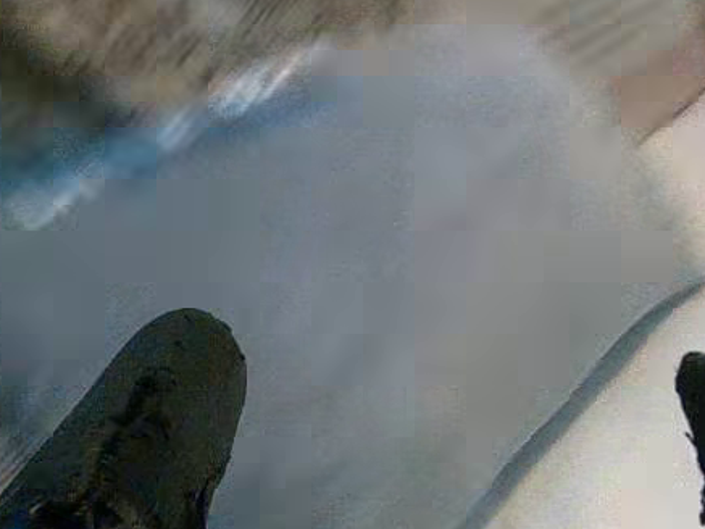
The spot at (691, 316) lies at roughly 0.419 metres from the camera.
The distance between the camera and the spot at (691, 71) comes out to 0.819 metres.
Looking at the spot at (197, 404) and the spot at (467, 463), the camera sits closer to the spot at (197, 404).
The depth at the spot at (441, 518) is 0.277 metres.
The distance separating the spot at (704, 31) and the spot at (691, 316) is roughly 0.612 metres.
